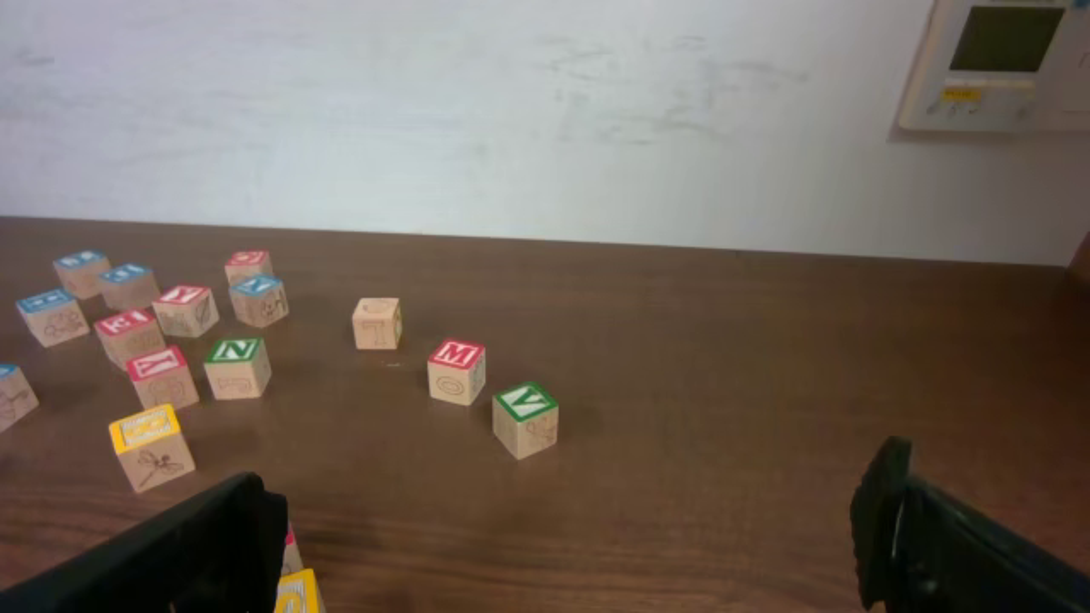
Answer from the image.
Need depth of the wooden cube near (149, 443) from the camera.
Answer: ~29.8 cm.
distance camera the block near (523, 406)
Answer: ~33.3 cm.
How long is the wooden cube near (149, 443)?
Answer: ~4.2 cm.
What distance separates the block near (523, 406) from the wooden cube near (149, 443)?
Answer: ~20.7 cm.
